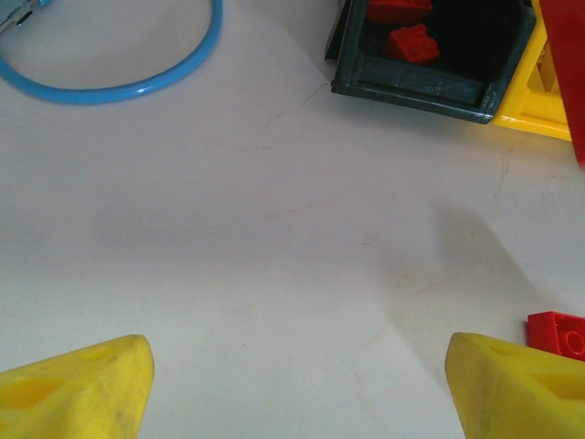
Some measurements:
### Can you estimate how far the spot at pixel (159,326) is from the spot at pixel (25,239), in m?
0.086 metres

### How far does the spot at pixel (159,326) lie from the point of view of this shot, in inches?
7.4 inches

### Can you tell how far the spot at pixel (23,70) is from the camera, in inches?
8.9 inches

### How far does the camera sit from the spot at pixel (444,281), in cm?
23.3 centimetres

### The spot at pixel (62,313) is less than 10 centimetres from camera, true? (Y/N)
N

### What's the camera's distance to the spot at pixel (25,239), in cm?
19.1 centimetres

